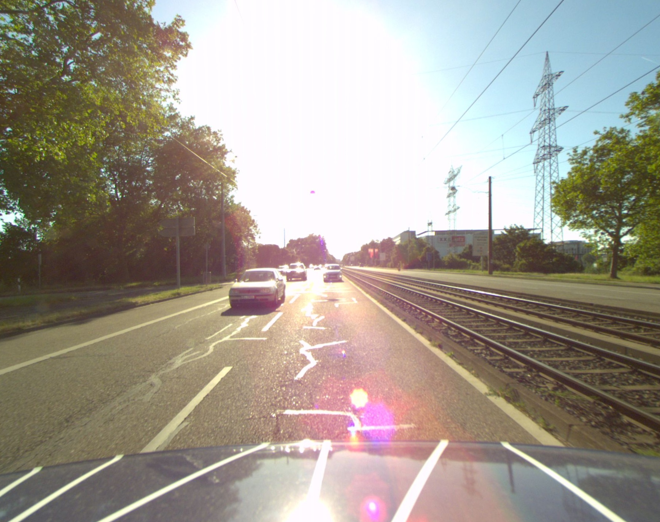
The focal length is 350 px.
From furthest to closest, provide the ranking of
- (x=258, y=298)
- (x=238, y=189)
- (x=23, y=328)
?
1. (x=238, y=189)
2. (x=258, y=298)
3. (x=23, y=328)

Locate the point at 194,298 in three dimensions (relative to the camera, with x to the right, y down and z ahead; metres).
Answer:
(-7.00, 1.95, 17.79)

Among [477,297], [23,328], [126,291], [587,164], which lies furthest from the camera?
[587,164]

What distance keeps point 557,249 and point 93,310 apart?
64106 millimetres

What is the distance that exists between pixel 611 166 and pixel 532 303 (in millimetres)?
20883

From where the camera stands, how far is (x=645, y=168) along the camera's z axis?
22.1 m

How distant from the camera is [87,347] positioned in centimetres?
747

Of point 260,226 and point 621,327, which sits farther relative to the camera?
point 260,226

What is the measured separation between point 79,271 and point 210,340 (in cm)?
3018

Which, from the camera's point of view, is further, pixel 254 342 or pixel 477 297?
pixel 477 297

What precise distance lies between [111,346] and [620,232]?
35672mm

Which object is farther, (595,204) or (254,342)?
(595,204)

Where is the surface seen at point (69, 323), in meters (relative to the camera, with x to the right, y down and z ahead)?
(-7.77, 1.85, 10.20)

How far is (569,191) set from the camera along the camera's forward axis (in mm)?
28198

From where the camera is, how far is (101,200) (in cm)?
1424

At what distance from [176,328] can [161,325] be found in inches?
30.4

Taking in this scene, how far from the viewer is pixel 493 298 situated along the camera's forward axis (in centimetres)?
1580

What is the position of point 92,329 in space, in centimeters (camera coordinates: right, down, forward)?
(-665, 191, 958)

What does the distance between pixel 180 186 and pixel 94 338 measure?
24.9 meters

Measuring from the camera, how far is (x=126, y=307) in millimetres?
13191

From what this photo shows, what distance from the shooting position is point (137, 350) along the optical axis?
23.2ft

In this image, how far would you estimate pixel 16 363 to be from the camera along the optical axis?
6311 millimetres

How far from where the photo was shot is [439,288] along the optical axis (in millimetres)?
21928
